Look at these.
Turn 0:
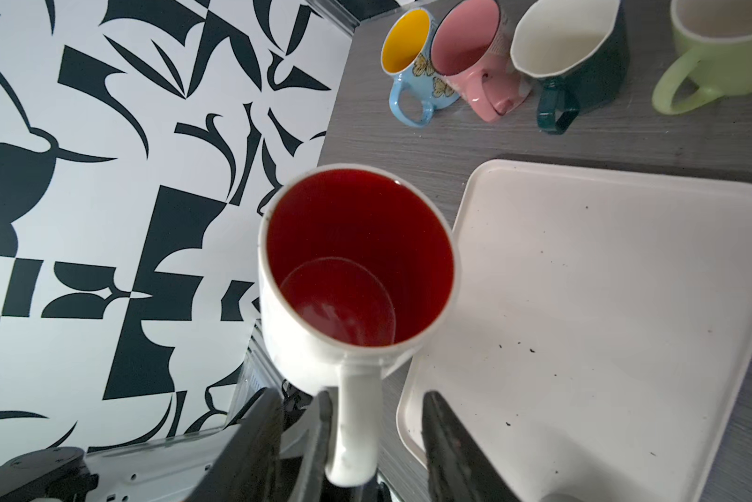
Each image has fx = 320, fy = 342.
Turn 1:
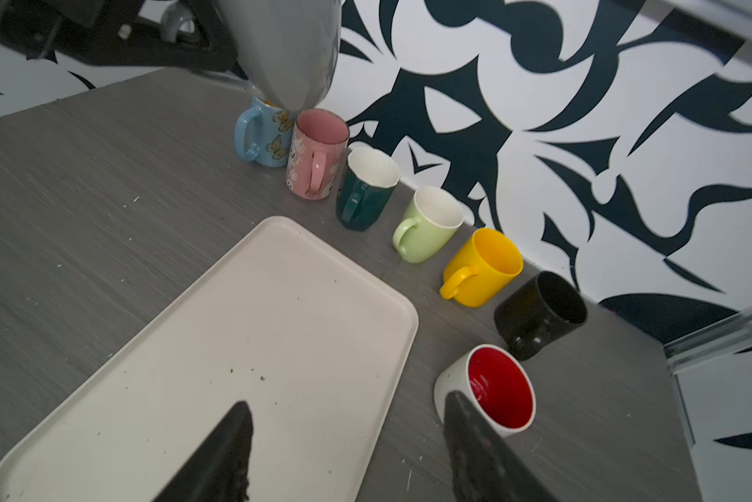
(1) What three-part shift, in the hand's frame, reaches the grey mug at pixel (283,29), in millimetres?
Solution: left: 34 millimetres / up: 100 millimetres / forward: 139 millimetres
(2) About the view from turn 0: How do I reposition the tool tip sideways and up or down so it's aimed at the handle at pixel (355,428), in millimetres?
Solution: right: 3 millimetres / down: 13 millimetres
